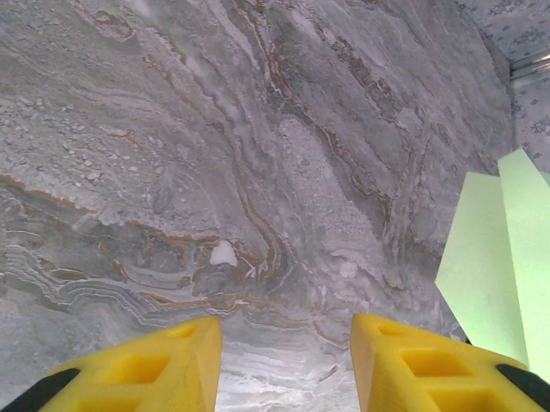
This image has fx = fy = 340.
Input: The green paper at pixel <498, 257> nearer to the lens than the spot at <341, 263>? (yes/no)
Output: Yes
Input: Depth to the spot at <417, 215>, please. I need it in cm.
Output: 40.0
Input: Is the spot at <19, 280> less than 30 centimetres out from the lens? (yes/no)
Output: Yes
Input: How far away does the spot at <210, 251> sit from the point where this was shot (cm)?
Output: 23.2
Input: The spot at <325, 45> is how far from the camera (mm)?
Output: 321
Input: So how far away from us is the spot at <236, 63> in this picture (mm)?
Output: 257
